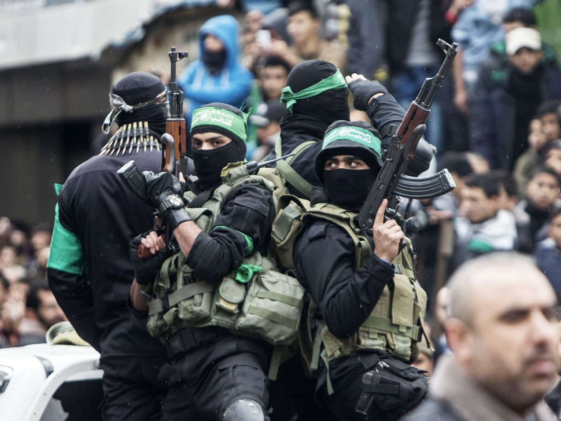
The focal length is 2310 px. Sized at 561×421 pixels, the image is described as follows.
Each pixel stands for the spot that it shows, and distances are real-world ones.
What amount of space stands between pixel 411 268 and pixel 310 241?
58 centimetres

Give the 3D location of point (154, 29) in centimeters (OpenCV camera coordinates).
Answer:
(-141, -202, 2584)

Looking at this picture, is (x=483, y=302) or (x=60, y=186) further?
(x=60, y=186)

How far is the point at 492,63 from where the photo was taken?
701 inches

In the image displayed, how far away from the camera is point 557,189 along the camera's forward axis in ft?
51.9

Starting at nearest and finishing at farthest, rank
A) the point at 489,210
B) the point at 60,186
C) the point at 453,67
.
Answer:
the point at 60,186, the point at 489,210, the point at 453,67

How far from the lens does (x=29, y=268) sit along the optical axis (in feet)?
80.7

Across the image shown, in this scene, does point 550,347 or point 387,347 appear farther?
point 387,347

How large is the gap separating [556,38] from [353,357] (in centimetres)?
977

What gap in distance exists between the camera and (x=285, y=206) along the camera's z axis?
937cm

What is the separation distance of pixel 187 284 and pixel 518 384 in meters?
4.00

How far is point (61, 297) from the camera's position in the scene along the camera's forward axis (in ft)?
34.4

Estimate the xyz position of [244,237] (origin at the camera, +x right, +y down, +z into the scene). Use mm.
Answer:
(-140, 106, 8922)

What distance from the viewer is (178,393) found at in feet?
31.2

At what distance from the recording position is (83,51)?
34.1 meters

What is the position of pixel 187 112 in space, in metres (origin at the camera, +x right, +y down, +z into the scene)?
(-0.79, -0.84, 19.86)

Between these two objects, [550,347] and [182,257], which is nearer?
[550,347]

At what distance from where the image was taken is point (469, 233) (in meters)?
15.6

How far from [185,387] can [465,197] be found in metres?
6.54

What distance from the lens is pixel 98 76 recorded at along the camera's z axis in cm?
3509

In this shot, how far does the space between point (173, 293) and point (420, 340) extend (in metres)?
1.00

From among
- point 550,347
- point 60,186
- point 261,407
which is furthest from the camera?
point 60,186

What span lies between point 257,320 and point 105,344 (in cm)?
152
